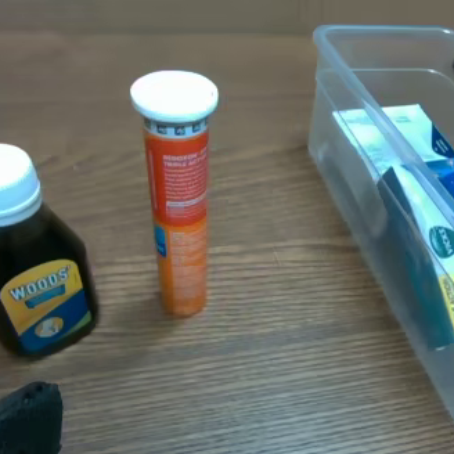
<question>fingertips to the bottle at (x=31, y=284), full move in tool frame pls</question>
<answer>0.108 meters left / 0.029 meters down / 0.101 meters forward.</answer>
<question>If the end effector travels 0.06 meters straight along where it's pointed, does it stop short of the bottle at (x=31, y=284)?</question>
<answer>Yes.</answer>
